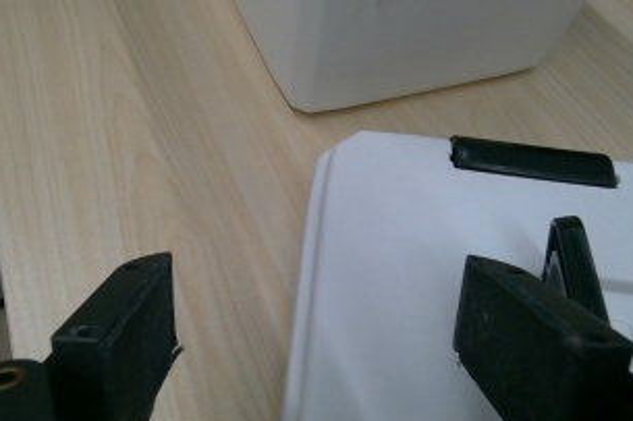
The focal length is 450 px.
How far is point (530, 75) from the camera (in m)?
0.260
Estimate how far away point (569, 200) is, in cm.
17.9
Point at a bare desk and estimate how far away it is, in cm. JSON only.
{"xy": [144, 156], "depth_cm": 21.8}
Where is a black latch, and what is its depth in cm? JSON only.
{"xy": [532, 164], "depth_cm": 18.5}
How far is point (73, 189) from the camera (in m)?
0.207
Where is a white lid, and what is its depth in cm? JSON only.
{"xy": [411, 343], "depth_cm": 14.9}
